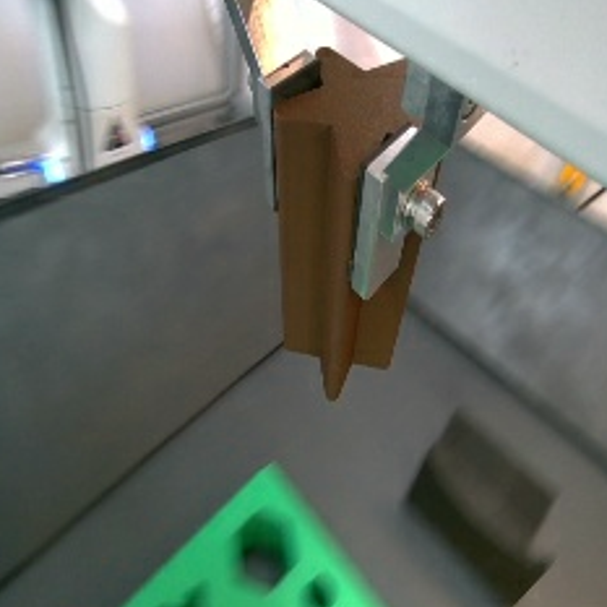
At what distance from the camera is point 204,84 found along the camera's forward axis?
105.1cm

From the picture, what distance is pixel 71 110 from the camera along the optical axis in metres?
0.523

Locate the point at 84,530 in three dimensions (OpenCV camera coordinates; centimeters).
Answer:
(-20.2, 15.7, 37.0)

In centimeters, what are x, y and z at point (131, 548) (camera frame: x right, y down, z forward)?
(-15.7, 16.8, 36.7)

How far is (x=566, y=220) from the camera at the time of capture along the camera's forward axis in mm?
566

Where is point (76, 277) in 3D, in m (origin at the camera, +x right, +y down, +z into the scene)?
(-0.216, -0.019, 0.386)

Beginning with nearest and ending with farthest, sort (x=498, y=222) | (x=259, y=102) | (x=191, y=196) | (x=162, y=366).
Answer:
(x=259, y=102), (x=162, y=366), (x=191, y=196), (x=498, y=222)

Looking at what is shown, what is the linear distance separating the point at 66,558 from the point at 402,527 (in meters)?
0.318

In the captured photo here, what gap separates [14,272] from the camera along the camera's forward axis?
13.90 inches

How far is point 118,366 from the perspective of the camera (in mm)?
404

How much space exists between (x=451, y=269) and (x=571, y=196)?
0.199 metres

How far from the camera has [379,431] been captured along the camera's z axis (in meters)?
0.485

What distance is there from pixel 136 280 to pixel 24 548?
20.3 cm

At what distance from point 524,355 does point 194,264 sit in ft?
1.459

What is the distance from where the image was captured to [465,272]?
60.3 cm

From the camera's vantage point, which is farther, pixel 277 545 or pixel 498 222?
pixel 498 222

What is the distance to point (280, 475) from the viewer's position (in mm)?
432

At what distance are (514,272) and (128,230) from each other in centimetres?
50.6

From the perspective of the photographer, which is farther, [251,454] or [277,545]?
[251,454]

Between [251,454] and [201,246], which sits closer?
[251,454]

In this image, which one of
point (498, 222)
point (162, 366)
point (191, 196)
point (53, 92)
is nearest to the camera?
point (162, 366)

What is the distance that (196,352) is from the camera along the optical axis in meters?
0.459

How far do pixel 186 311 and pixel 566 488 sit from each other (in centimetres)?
46.9
